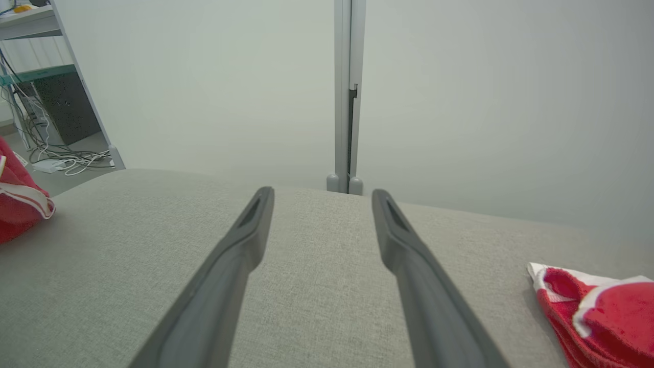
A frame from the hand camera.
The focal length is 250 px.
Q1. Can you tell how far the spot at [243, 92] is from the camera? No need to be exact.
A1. Around 72 cm

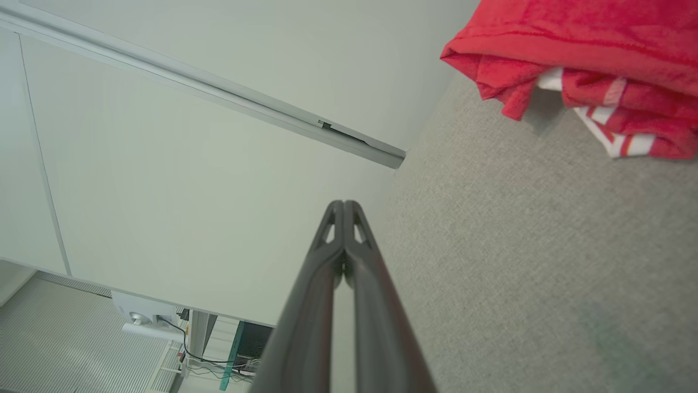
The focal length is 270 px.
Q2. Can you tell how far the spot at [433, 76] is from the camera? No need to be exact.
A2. Around 63 cm

